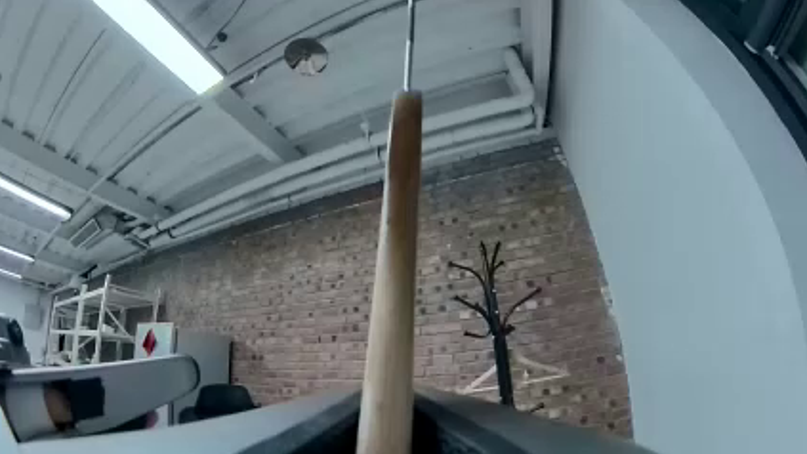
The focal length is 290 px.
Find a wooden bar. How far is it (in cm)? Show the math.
Pixel: (392, 277)
Opposite edges: (363, 383), (413, 387)
Size in pixels = √((413 - 363)² + (387 - 383)²) = 50 px
Physical size ≈ 1.5 cm
Distance = focal length × physical size / size in pixels = 290 × 1.5 / 50 = 8.7 cm
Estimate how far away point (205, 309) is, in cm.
232.4
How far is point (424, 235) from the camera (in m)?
1.79
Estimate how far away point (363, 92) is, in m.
1.73
